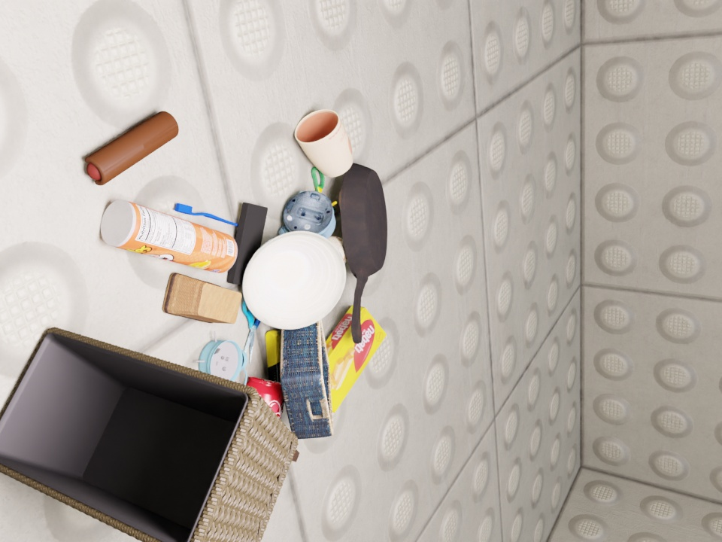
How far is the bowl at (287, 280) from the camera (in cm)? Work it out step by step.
Opposite edges: (242, 282), (346, 282)
Physical size across the view ≈ 17.6 cm
Size in pixels = 346 − 242 = 104 px
Focal length ≈ 690 px
Depth = focal length × physical size ÷ size in pixels = 690 × 17.6 ÷ 104 = 116.8 cm
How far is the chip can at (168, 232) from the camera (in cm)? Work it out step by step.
Opposite edges: (101, 218), (237, 255)
Physical size across the view ≈ 19.9 cm
Size in pixels = √((237 − 101)² + (255 − 218)²) = 141 px
Depth = focal length × physical size ÷ size in pixels = 690 × 19.9 ÷ 141 = 97.4 cm
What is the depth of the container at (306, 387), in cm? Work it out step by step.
Opposite edges: (300, 328), (308, 438)
Physical size across the view ≈ 19.0 cm
Size in pixels = √((308 − 300)² + (438 − 328)²) = 110 px
Depth = focal length × physical size ÷ size in pixels = 690 × 19.0 ÷ 110 = 119.2 cm
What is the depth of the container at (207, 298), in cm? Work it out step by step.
Opposite edges: (165, 291), (240, 310)
Physical size across the view ≈ 11.7 cm
Size in pixels = √((240 − 165)² + (310 − 291)²) = 77 px
Depth = focal length × physical size ÷ size in pixels = 690 × 11.7 ÷ 77 = 104.8 cm
